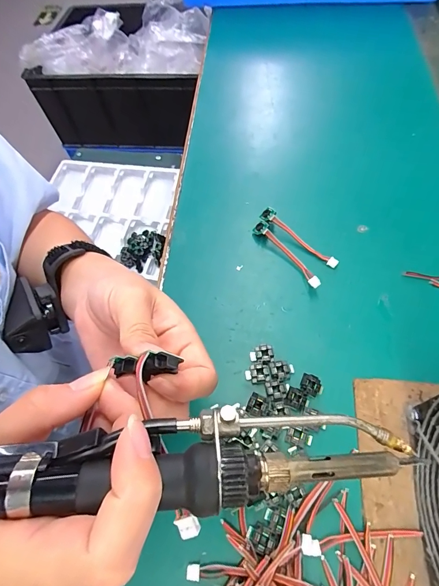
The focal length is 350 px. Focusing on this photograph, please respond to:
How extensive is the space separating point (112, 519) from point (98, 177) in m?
0.81

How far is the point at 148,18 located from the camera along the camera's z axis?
102.4 cm

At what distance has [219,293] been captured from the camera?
0.31 metres

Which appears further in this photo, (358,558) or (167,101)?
(167,101)

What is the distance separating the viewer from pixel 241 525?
0.23 m

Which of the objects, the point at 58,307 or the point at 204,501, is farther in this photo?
the point at 58,307

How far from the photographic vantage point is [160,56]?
3.358ft

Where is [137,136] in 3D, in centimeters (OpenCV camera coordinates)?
(-24.3, -46.7, 102.9)

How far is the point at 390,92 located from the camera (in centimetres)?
43.6

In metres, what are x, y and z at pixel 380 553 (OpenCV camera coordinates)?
(0.100, 0.161, 0.215)

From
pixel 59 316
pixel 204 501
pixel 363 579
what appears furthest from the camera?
pixel 59 316

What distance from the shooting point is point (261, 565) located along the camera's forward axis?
7.99 inches

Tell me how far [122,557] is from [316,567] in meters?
0.17

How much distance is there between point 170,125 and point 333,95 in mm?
593

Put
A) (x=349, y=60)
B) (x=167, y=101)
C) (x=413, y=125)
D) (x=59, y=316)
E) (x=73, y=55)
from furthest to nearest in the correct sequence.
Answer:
(x=73, y=55), (x=167, y=101), (x=349, y=60), (x=413, y=125), (x=59, y=316)

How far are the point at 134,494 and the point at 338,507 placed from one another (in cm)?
18.1

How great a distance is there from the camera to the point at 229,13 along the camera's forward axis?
0.57 m

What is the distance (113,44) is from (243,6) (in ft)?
2.04

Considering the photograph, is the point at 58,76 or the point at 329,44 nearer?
the point at 329,44

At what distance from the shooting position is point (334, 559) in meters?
0.21

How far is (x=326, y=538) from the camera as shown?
0.22m

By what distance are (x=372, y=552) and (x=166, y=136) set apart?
39.98 inches

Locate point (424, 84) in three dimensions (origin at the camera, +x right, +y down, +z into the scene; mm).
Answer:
(261, -265, 439)
